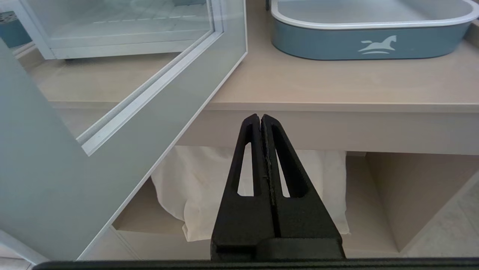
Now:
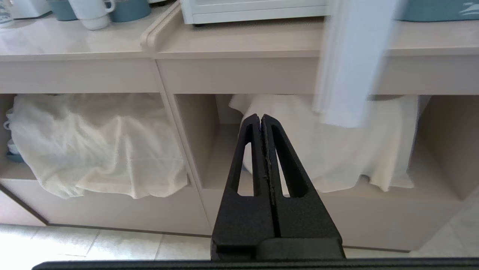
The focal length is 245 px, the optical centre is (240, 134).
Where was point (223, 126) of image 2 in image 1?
hidden
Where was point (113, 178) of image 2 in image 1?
hidden
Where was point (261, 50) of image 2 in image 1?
[106, 100]
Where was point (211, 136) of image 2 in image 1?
hidden
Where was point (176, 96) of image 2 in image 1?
hidden
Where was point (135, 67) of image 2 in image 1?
out of view
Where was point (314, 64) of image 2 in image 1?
hidden
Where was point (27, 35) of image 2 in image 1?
out of view
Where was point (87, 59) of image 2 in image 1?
out of view
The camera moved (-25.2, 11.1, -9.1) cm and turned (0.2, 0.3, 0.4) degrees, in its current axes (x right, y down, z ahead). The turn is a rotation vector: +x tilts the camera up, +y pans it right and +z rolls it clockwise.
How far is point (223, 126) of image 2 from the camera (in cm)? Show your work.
Same point in image 1: hidden, so can't triangulate
Depth ~ 103.2 cm
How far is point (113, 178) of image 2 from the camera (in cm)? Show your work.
Same point in image 1: hidden, so can't triangulate
Depth ~ 87.2 cm
